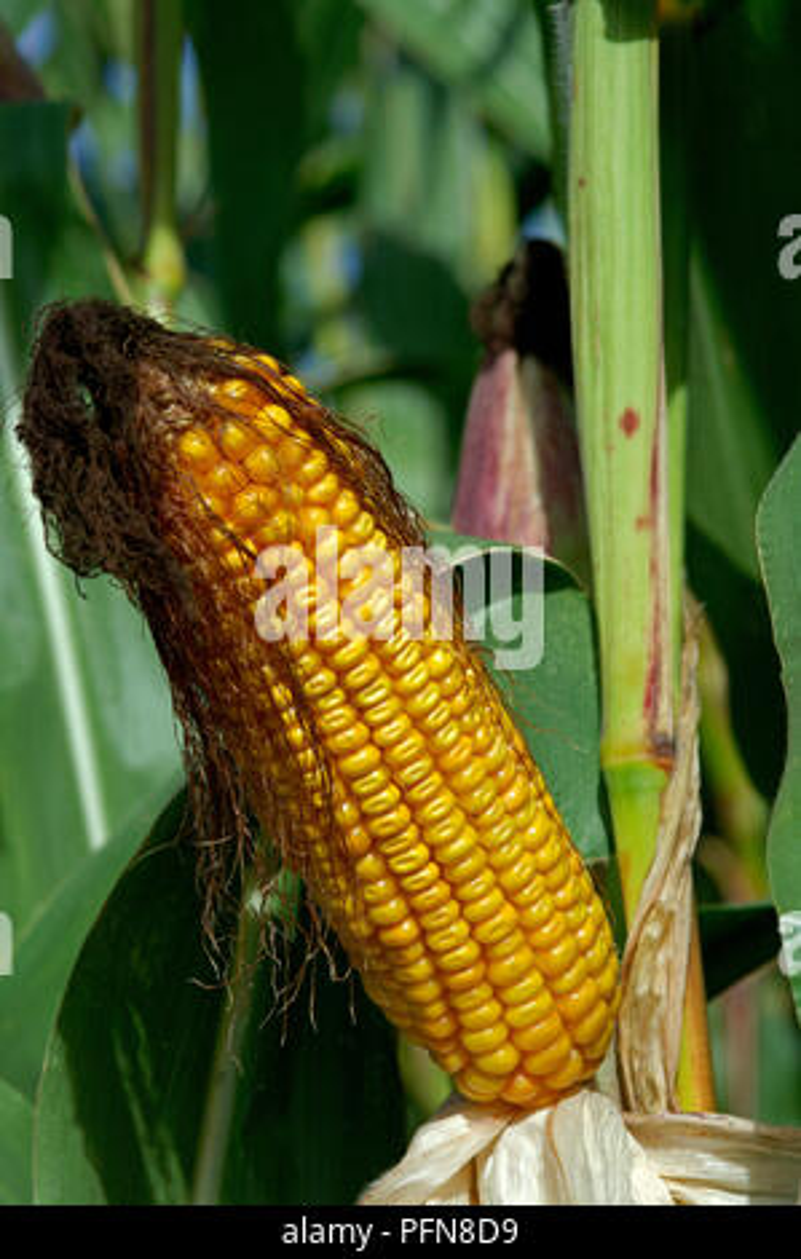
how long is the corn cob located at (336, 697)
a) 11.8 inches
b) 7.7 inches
b) 7.7 inches
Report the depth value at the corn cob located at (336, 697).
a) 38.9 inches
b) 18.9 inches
b) 18.9 inches
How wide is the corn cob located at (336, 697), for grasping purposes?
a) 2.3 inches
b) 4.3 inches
a) 2.3 inches
